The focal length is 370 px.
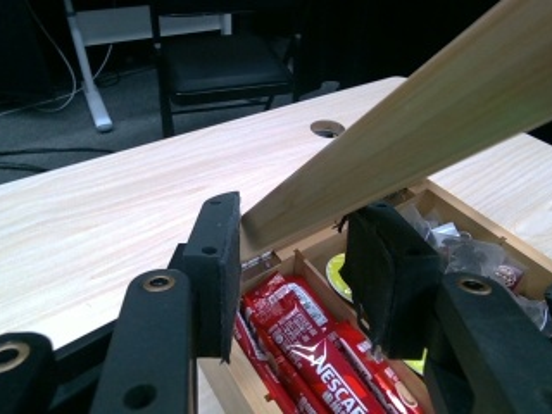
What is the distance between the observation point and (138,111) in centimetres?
180.8

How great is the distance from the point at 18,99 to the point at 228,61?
4.146 feet

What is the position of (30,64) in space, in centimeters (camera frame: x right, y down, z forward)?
(-99.4, -57.6, 146.2)

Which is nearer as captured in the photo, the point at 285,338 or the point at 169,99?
the point at 285,338

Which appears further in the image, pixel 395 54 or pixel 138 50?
pixel 138 50

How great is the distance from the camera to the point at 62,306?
11.50 inches

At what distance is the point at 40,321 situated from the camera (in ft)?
0.920

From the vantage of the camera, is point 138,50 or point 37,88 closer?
point 37,88

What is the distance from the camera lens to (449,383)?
6.8cm

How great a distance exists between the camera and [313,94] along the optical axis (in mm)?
1856

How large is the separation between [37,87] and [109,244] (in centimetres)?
156.8

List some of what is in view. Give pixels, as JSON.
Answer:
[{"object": "lid", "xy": [452, 112]}]

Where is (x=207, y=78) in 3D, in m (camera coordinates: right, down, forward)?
(-0.206, -0.388, 1.116)

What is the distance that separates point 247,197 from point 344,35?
149.6 centimetres

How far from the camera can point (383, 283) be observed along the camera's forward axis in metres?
0.079

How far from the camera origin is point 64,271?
12.46 inches

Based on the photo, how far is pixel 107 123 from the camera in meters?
1.633

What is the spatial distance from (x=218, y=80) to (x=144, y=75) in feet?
4.025
